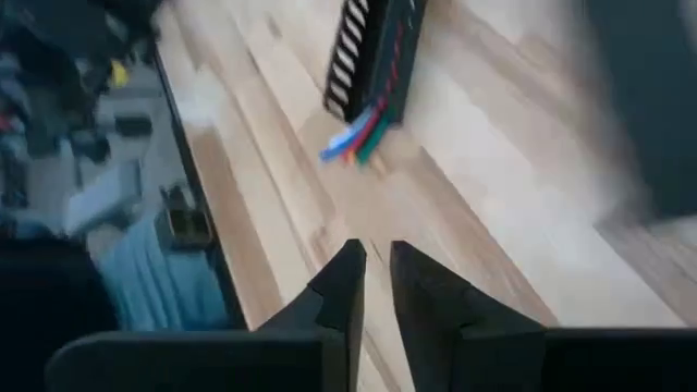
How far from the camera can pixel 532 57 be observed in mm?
235

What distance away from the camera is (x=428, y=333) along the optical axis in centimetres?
7.4

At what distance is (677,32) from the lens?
0.193 metres

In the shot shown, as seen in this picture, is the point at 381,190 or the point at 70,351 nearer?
the point at 70,351

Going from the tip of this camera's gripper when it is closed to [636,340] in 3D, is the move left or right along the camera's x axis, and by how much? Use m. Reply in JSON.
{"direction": "right", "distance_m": 0.019}

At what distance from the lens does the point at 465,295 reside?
0.230ft

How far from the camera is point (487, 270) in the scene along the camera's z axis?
0.225 m

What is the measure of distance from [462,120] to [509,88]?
3.6 cm

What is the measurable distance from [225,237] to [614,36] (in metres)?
0.361

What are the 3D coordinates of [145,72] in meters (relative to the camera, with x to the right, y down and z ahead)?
(-0.329, -0.203, 0.574)

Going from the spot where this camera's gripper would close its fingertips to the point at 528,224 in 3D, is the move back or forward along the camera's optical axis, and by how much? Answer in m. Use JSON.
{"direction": "forward", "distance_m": 0.108}

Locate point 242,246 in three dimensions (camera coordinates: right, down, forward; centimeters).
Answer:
(-10.6, 5.0, 35.9)

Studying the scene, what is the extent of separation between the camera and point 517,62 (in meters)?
0.240

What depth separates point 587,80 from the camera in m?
0.214

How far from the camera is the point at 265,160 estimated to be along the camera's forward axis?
1.196ft

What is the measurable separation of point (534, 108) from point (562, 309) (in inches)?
4.91

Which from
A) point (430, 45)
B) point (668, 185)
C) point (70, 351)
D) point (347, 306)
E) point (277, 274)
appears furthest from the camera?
point (277, 274)

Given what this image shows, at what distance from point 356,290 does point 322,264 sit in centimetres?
23.0

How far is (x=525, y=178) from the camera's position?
0.733 feet

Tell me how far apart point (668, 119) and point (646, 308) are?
101mm

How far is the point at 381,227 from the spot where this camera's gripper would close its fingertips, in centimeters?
16.6

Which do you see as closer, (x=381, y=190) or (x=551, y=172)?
(x=551, y=172)

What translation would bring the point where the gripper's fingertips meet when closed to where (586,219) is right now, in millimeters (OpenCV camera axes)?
(126, -6, 92)

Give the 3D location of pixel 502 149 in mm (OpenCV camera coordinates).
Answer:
(103, -31, 235)

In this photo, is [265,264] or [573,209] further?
[265,264]

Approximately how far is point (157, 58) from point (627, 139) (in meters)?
0.613

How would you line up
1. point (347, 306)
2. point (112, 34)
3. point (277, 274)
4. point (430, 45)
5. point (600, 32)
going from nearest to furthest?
point (347, 306)
point (600, 32)
point (430, 45)
point (277, 274)
point (112, 34)
